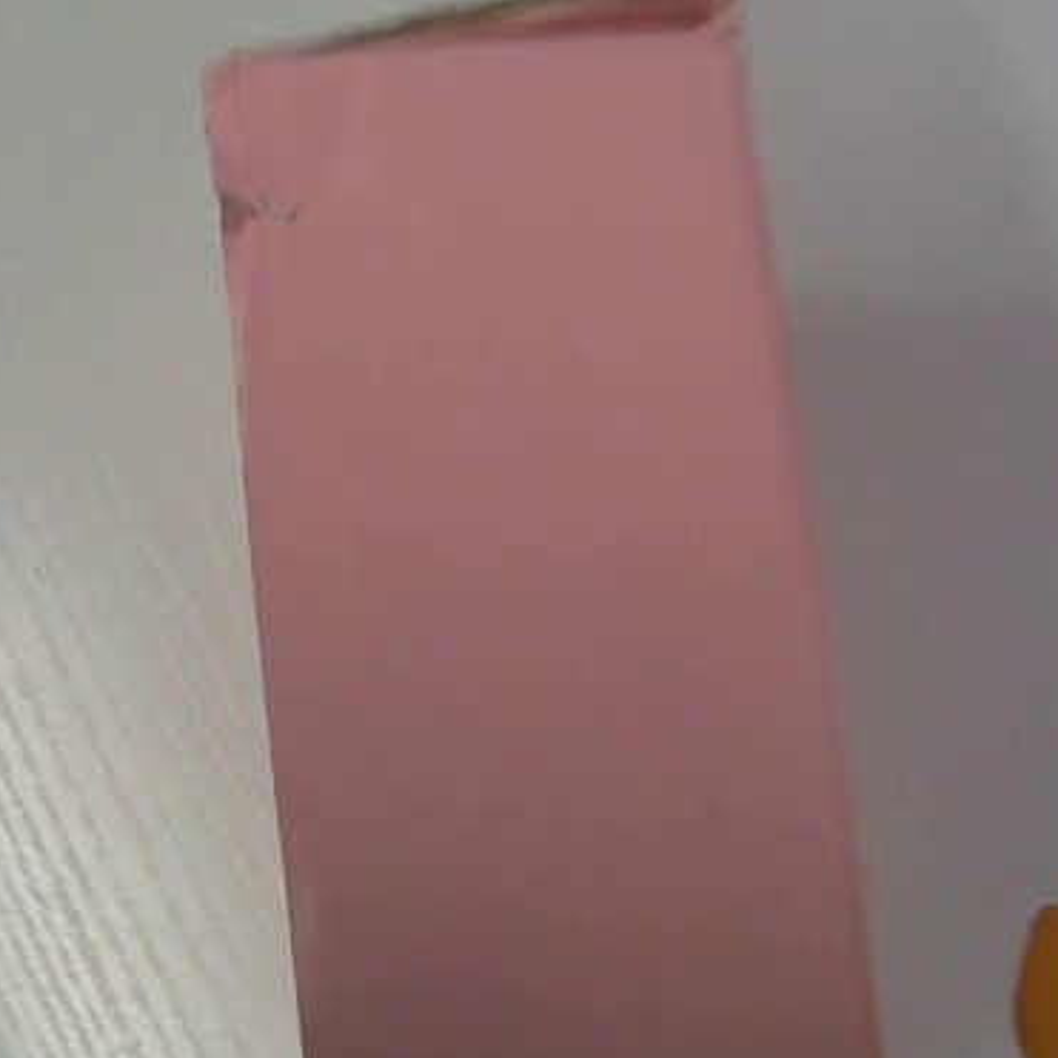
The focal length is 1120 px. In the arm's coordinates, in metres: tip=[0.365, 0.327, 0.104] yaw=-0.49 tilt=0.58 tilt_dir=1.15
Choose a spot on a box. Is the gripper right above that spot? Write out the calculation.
Box: at (529, 628)
Spot straight below the gripper: (473, 966)
Offset right in the image ≈ 0.005 m
Offset up in the image ≈ 0.027 m
Image right, in the arm's axes = (cos(yaw), sin(yaw)) = (cos(-0.49), sin(-0.49)) = (0.882, -0.471)
Image up, in the arm's axes = (-sin(yaw), cos(yaw)) = (0.471, 0.882)
Move = offset right · image right + offset up · image up = 0.005 · (0.882, -0.471) + 0.027 · (0.471, 0.882) = (0.017, 0.021) m
Goal = tip + move = (0.365, 0.327) + (0.017, 0.021) = (0.382, 0.348) m
Distance to move = √(0.017² + 0.021²) = 0.027 m
Lined up (within 0.02 m)? 0.027 ≥ 0.02, so no
